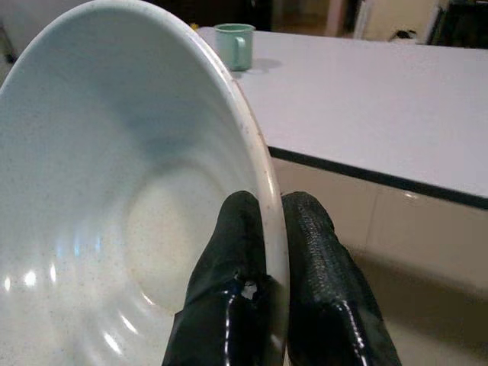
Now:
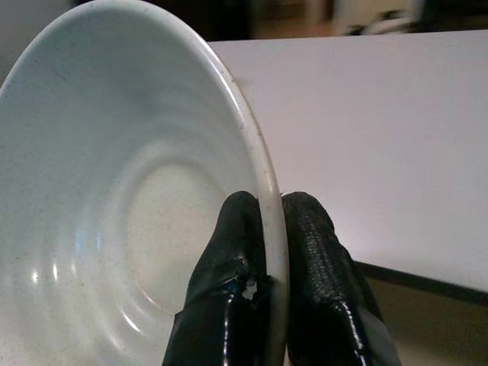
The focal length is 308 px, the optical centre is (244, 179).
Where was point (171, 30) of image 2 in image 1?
on the gripper
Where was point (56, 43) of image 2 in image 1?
on the gripper
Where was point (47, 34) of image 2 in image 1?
on the gripper
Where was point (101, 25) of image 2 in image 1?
on the gripper
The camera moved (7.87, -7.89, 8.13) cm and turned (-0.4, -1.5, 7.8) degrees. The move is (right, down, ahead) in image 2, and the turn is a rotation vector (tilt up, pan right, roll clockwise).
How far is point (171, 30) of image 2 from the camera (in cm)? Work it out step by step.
Match in image 1: it moves with the camera, so can't triangulate
Depth ≈ 8.1 cm
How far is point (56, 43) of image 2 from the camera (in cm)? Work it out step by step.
Match in image 1: it moves with the camera, so can't triangulate
Depth ≈ 11.2 cm
